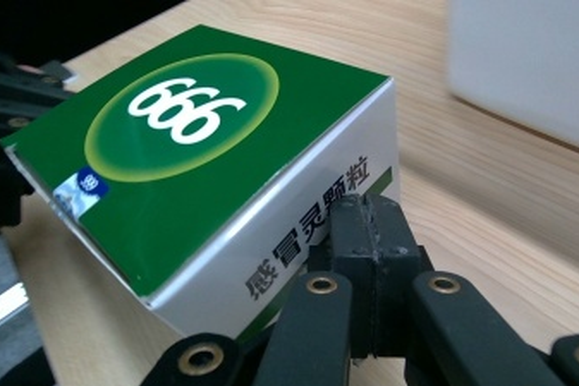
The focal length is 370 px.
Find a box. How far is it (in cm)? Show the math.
Position in the image: (191, 163)
Edge pixels: (103, 261), (323, 58)
Apparent size = √((323 − 103)² + (261 − 58)²) = 299 px
Physical size ≈ 8.6 cm
Distance = focal length × physical size ÷ apparent size = 370 × 8.6 ÷ 299 = 10.6 cm
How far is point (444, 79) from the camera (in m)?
0.213
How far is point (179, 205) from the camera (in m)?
0.091
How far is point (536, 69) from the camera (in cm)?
15.1
